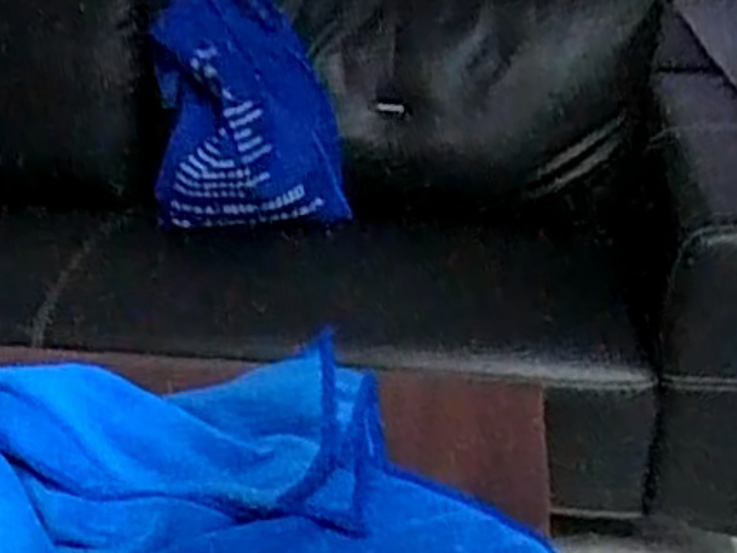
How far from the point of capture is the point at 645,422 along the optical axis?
136.8cm

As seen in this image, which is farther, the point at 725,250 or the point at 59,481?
the point at 725,250

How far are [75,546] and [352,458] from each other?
0.123 m

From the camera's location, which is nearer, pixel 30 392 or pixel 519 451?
pixel 30 392

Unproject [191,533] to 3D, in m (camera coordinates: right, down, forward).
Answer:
(-0.066, 0.096, 0.394)

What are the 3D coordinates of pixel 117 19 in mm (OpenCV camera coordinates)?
(-467, -476, 1999)

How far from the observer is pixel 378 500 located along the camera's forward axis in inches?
17.11

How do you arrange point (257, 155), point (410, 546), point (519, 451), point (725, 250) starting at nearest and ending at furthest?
point (410, 546) < point (725, 250) < point (519, 451) < point (257, 155)

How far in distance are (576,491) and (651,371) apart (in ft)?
0.655

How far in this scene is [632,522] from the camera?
1466mm

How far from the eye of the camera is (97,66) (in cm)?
209.2

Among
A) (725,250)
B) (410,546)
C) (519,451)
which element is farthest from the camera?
(519,451)

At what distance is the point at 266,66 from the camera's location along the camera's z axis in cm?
161.3

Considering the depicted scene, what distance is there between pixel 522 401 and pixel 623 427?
14.0 centimetres

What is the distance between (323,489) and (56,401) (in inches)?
4.81

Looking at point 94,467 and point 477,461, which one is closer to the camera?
point 94,467

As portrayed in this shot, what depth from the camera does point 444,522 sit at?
43.4 cm

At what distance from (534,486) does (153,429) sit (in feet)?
3.457

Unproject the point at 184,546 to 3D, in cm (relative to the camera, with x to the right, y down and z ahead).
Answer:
(-6.7, 9.9, 38.6)

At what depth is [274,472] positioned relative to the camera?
1.425 ft

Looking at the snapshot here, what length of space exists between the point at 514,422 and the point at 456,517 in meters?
0.937

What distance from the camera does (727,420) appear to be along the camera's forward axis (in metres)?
1.396

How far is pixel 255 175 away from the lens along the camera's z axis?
1.605m
